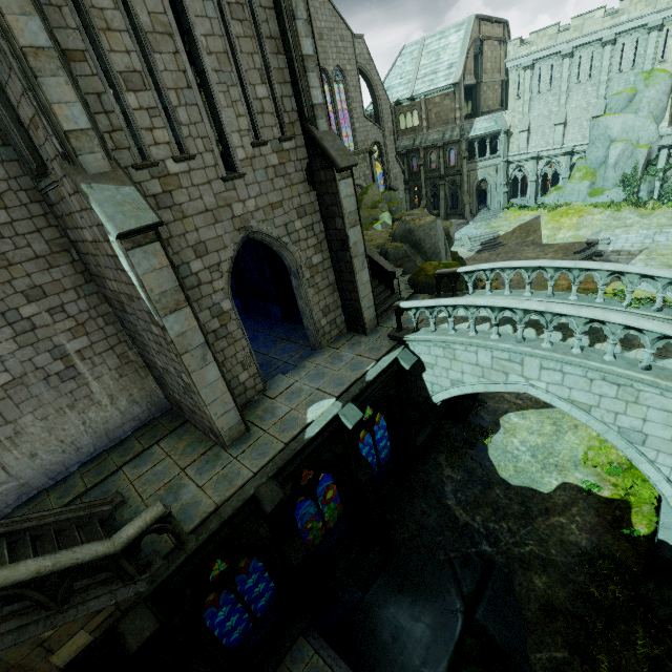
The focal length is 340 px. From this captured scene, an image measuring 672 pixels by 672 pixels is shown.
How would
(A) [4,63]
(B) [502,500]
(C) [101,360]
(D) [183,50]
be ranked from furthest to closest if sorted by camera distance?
1. (B) [502,500]
2. (C) [101,360]
3. (D) [183,50]
4. (A) [4,63]

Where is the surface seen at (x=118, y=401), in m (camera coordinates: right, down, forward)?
(-6.88, 2.07, 10.62)

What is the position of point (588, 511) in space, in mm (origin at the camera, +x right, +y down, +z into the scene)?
(8743, 6089, 11633)

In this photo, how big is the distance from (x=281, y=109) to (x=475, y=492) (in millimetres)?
14956

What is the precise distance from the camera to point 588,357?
8.43 m

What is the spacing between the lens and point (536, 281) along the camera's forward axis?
2716 centimetres

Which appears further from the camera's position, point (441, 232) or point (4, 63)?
point (441, 232)

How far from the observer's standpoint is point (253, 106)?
9250 millimetres

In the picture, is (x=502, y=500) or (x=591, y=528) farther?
(x=502, y=500)

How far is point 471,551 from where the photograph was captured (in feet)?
38.7

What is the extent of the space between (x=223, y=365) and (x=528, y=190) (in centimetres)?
4394

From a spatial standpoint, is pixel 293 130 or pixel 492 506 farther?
pixel 492 506

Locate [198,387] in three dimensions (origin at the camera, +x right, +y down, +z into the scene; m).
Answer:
(-3.46, 1.31, 8.49)

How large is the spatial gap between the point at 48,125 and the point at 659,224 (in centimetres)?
4051

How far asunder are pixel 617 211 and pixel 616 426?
108 ft

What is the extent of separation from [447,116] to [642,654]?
46462 mm

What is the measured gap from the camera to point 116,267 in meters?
7.61

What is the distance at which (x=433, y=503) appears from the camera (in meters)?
13.1

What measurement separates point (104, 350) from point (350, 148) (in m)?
34.0

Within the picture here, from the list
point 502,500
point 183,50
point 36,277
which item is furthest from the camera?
point 502,500

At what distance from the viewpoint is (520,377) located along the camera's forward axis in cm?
991

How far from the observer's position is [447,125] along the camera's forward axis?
4012 cm

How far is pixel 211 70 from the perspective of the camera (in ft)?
27.2
